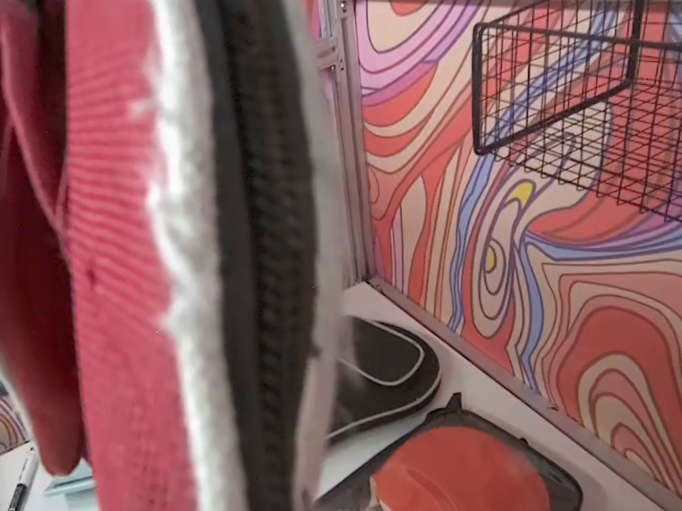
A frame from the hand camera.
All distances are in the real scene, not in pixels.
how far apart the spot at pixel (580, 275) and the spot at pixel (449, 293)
Roughly 22.6cm.

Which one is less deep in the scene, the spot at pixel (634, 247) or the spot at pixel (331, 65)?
The spot at pixel (634, 247) is closer.

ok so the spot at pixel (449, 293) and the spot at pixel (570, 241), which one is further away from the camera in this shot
My answer is the spot at pixel (449, 293).

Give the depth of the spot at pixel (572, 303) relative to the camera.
It's about 68.3cm away.

